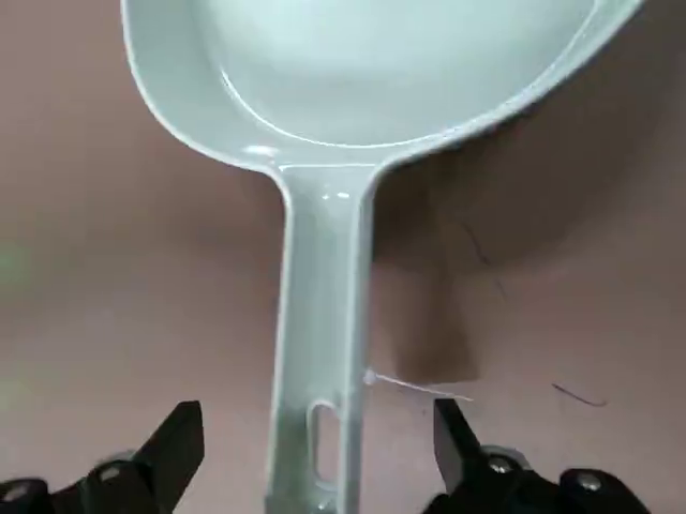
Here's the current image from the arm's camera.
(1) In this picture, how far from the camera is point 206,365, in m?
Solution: Measured from the camera, point 206,365 is 0.264 m away.
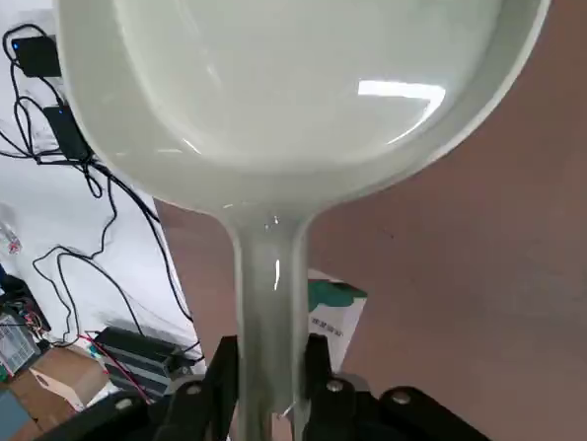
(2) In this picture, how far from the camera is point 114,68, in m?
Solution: Measured from the camera, point 114,68 is 0.195 m away.
